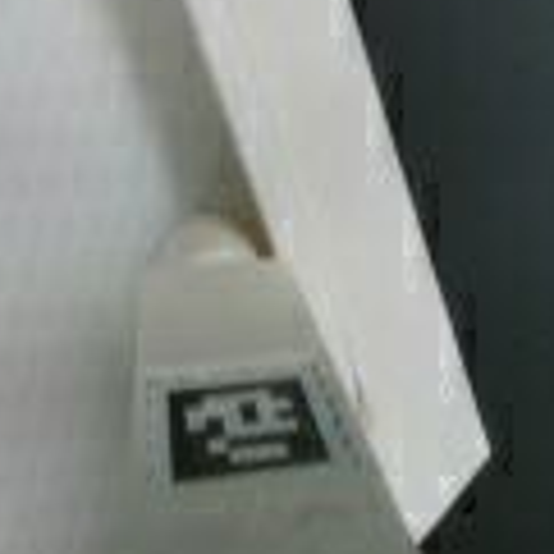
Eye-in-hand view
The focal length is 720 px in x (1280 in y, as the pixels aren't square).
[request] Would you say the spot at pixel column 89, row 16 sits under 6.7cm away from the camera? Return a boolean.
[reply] false
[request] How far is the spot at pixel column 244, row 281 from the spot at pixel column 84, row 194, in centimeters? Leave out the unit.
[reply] 4
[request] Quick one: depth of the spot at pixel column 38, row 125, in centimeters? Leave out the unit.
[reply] 16
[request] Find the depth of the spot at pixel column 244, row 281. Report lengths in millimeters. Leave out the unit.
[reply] 149
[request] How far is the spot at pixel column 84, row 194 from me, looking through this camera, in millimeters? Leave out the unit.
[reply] 168
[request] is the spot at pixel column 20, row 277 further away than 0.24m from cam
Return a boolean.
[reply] false
